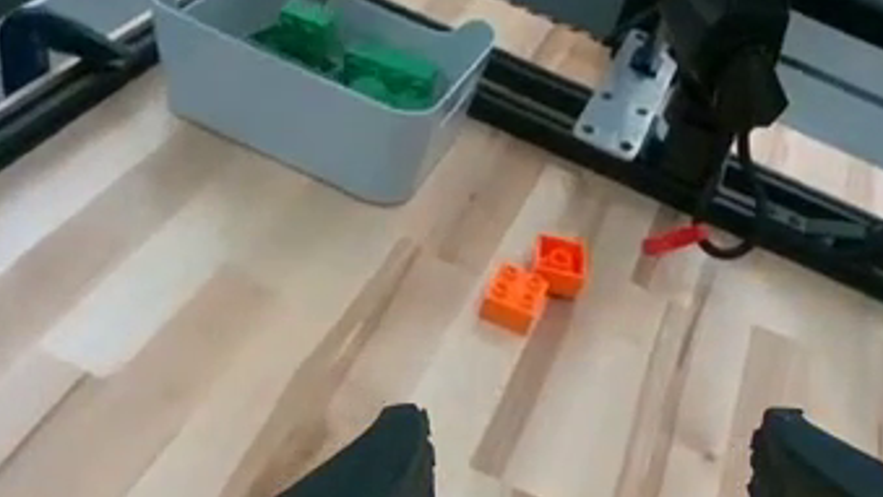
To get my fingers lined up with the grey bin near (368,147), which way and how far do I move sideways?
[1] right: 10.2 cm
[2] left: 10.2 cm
2
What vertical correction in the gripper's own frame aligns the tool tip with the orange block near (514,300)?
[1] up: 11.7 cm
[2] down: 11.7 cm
2
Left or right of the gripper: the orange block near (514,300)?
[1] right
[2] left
2
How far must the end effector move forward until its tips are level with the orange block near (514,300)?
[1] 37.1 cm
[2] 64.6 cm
1
